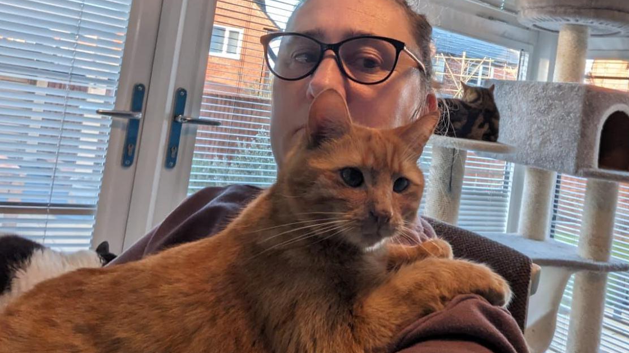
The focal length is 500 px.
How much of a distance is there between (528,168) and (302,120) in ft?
8.48

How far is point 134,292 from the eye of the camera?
2.78 feet

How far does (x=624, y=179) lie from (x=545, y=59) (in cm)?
159

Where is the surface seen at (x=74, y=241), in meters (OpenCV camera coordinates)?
(-1.13, 0.31, 2.39)

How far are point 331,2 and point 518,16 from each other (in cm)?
258

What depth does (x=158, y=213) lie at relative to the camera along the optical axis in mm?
2559

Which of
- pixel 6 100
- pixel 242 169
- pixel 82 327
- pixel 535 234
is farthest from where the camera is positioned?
pixel 535 234

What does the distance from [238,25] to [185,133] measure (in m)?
0.65

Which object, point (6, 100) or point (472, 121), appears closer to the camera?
point (6, 100)

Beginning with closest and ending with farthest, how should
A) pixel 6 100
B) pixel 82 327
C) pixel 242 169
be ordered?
pixel 82 327
pixel 6 100
pixel 242 169

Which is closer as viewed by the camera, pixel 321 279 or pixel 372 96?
pixel 321 279

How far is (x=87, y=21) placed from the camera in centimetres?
230

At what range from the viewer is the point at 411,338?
29.6 inches

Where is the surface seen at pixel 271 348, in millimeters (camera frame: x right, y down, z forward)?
(-69, 273, 802)

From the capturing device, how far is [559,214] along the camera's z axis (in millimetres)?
3929

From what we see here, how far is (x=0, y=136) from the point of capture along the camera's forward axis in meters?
2.17

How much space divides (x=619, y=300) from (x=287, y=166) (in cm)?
345

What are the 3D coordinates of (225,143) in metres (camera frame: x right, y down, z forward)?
(-0.48, -0.18, 2.74)

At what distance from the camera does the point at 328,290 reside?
833 mm

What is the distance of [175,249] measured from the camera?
0.97 m

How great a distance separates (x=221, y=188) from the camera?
1671 mm

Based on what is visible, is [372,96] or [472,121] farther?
[472,121]

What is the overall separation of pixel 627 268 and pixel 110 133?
120 inches
